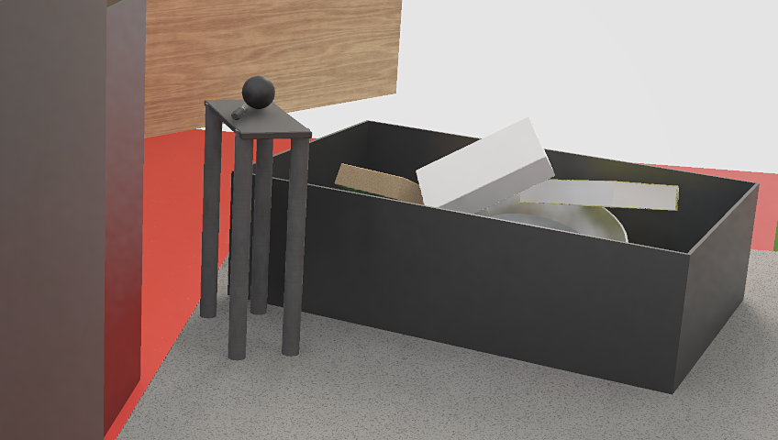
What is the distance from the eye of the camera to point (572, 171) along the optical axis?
2060mm

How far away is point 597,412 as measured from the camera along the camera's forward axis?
5.199 feet

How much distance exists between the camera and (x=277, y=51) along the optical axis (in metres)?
7.021

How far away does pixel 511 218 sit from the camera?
79.29 inches

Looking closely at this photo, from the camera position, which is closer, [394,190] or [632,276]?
[632,276]

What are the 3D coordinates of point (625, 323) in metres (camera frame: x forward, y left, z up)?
(1.654, -0.274, -0.120)

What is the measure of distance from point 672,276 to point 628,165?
1.411 feet

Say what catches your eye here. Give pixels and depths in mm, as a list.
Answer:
- book (603,194): 1819 mm

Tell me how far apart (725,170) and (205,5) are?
2514mm

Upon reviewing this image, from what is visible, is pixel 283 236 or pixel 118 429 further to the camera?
pixel 118 429

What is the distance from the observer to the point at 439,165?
189.9cm

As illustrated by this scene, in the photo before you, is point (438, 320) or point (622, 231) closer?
point (438, 320)

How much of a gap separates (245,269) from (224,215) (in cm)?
372.6

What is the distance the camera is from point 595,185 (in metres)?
1.829

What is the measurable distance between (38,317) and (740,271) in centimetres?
97.2

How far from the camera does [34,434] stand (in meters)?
2.015

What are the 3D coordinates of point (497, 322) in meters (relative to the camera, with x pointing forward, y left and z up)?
(1.724, -0.132, -0.124)

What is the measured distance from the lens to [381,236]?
176.6cm
